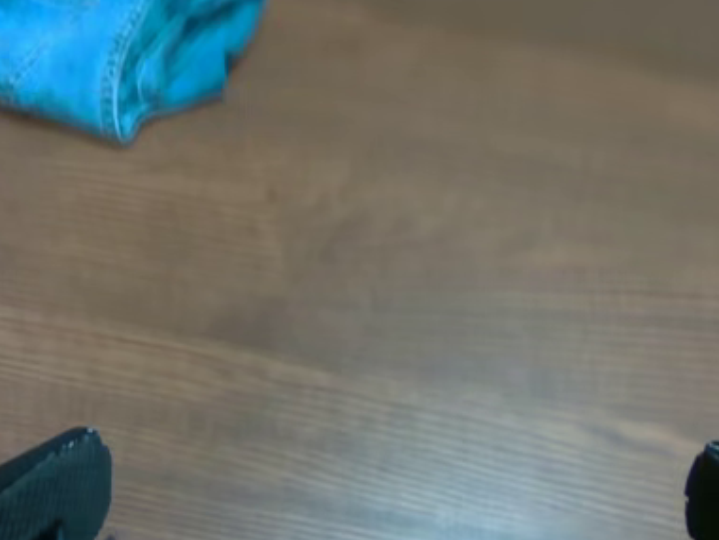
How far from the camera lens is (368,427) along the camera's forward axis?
331 millimetres

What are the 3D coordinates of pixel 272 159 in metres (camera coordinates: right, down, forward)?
(-0.061, -0.079, 0.441)

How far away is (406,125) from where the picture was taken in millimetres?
476

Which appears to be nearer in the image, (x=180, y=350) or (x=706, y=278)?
(x=180, y=350)

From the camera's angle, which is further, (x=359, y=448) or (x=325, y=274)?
(x=325, y=274)

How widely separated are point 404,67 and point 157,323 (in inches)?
11.95

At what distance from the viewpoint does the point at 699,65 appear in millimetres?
548

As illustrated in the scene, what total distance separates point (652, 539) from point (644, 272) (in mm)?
177

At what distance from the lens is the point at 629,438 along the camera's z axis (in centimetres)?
33.8

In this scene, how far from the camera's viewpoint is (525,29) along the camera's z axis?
1.812ft

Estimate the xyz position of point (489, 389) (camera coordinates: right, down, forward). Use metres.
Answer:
(0.075, 0.068, 0.349)

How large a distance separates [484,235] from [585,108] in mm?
184

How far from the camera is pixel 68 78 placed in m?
0.417

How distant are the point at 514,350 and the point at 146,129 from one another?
0.300m

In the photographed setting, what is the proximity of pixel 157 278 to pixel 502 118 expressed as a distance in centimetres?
29.4

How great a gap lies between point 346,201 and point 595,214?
0.600 feet

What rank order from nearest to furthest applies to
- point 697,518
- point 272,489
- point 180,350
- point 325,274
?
1. point 697,518
2. point 272,489
3. point 180,350
4. point 325,274

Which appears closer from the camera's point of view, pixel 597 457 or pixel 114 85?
pixel 597 457

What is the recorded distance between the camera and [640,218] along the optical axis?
440mm

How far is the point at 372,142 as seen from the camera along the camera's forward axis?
461 millimetres

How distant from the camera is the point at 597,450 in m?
0.332

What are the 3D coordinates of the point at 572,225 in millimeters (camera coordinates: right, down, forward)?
(153, -32, 429)

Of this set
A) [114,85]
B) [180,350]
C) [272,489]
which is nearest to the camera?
[272,489]
